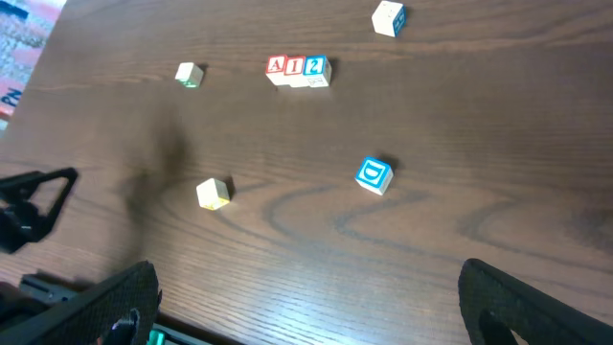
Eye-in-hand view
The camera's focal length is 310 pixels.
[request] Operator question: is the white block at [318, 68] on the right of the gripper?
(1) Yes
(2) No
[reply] 1
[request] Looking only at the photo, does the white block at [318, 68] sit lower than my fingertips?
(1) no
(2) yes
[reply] 1
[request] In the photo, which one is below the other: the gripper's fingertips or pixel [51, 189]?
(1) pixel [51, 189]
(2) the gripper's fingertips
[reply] 2
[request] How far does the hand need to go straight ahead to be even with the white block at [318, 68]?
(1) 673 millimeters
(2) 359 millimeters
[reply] 2
